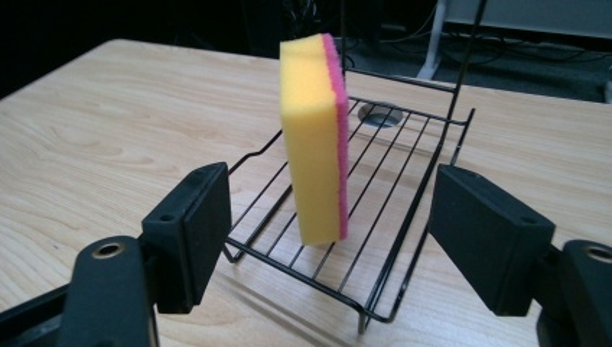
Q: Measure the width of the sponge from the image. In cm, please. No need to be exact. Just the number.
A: 3
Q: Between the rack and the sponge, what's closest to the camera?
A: sponge
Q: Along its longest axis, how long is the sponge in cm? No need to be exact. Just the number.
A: 12
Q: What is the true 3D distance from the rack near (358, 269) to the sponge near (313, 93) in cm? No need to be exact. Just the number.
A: 14
